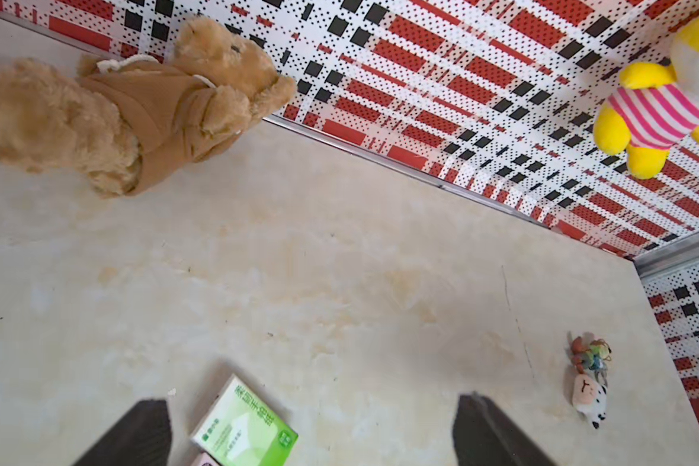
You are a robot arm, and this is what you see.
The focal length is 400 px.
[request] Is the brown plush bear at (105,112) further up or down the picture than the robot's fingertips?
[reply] In the picture, the brown plush bear at (105,112) appears further up.
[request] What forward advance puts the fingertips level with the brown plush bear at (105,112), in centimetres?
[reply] 22.9 cm more.
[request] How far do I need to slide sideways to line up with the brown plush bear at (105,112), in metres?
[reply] Maybe 0.153 m left.
